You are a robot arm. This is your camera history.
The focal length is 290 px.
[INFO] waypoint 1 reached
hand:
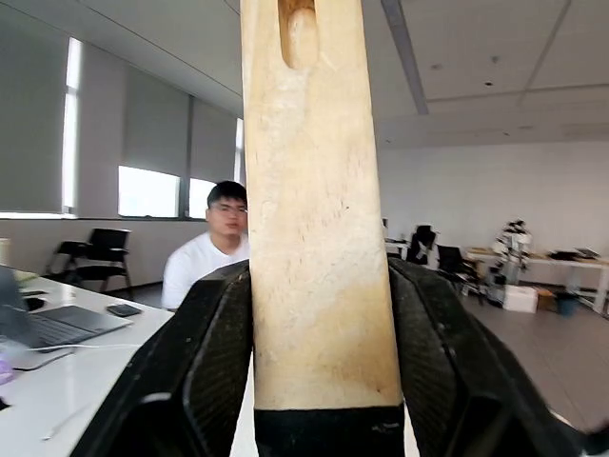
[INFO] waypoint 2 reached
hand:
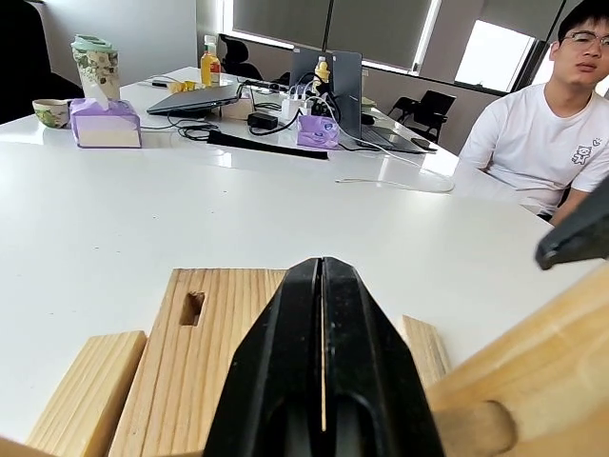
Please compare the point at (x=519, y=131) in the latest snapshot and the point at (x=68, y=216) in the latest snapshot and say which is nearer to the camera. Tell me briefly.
the point at (x=68, y=216) in the latest snapshot
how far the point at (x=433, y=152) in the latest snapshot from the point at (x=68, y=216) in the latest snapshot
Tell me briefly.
About 104.2 cm apart.
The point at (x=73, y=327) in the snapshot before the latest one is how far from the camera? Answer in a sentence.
That's 86.4 cm.
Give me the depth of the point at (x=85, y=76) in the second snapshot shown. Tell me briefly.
Roughly 63.6 cm.
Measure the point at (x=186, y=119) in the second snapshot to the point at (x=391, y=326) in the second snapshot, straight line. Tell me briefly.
Roughly 86.5 cm.
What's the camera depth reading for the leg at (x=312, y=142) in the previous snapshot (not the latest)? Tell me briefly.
8.1 cm or so.
